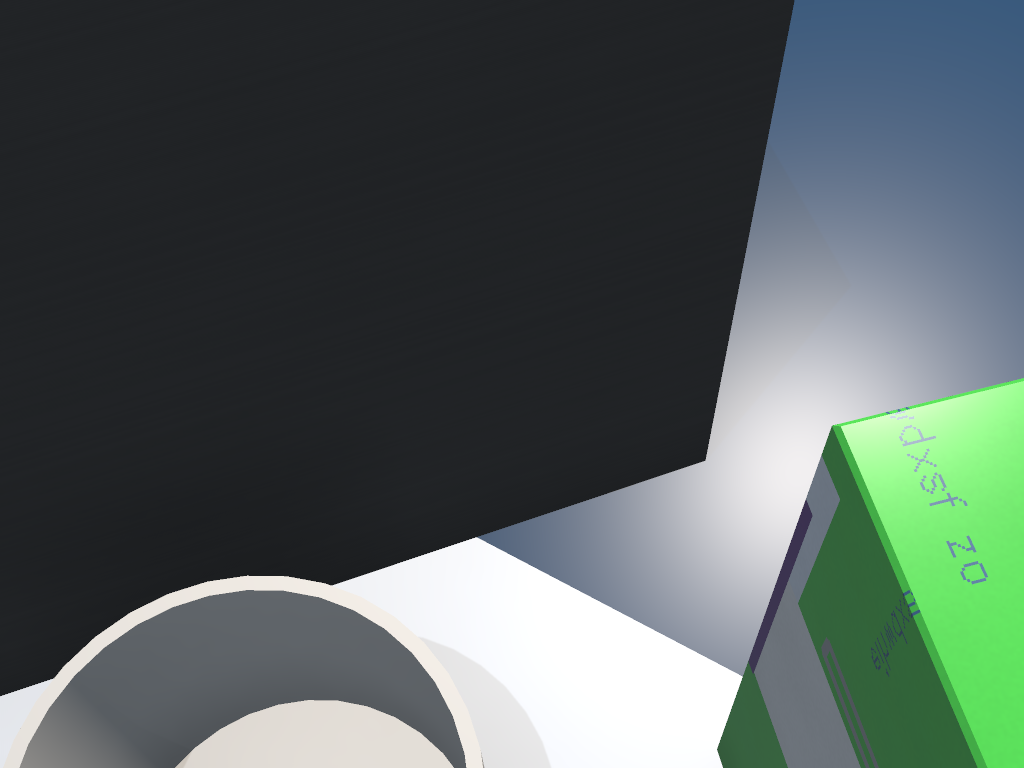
Can you tell how far the spot at pixel (215,219) is from the camera?
Answer: 21.5 cm
Give me the depth of the spot at pixel (1018,757).
Answer: 15.7 cm
How far does the spot at pixel (472,153) lie from the point of view of this shot?
Answer: 22.2 cm
Which is the more faraway one, the spot at pixel (865,6) or the spot at pixel (410,623)?
Answer: The spot at pixel (865,6)
The spot at pixel (787,392): less than 20 cm from camera? Return a boolean.
Answer: False
I want to know how far the spot at pixel (406,559) is from the camera.
Answer: 34.8 cm
How much distance lies between the spot at pixel (865,6) and the spot at pixel (1018,757), point to point?
Answer: 33.2 cm
